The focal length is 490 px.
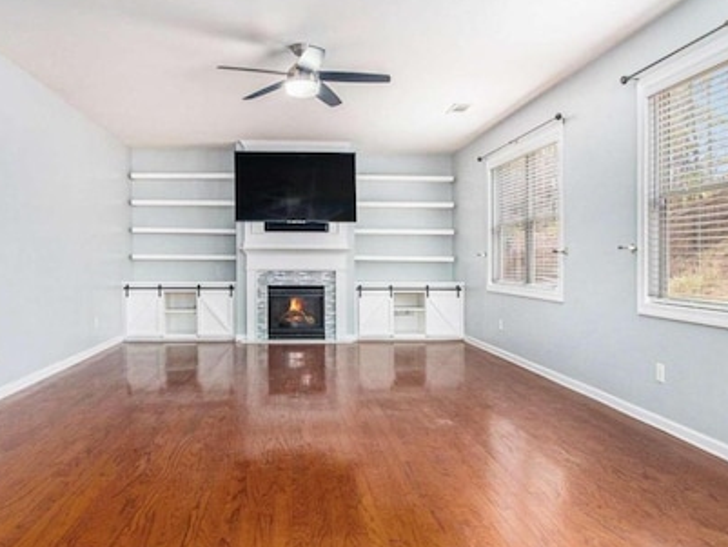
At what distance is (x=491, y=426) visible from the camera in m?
3.34

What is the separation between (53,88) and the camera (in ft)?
14.3

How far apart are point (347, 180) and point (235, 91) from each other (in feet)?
7.32

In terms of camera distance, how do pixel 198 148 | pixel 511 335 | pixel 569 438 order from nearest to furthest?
pixel 569 438 → pixel 511 335 → pixel 198 148

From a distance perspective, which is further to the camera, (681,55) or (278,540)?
(681,55)

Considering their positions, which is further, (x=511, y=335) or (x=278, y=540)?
(x=511, y=335)

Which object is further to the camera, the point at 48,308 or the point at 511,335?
the point at 511,335

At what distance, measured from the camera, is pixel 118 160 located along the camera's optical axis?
6.24 meters

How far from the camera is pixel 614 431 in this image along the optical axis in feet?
10.8

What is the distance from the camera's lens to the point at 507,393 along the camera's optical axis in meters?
4.20

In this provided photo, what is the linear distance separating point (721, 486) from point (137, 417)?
3413 mm

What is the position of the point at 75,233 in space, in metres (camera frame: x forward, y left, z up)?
(4.94, 3.13, 0.43)

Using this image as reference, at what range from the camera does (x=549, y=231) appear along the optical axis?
501 cm

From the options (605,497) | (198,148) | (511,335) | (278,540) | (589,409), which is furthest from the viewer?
(198,148)

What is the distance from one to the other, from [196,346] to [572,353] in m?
4.36

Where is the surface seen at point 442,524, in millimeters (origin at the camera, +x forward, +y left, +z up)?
(2028, -310, -1038)

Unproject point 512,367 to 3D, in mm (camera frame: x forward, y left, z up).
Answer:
(5207, -1499, -984)

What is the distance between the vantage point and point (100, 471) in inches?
93.1

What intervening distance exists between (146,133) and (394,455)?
5.19 meters

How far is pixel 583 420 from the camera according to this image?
3.50m

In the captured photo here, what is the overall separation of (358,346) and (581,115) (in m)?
3.64

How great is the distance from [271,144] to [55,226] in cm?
295

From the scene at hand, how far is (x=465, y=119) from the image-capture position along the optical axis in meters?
5.71
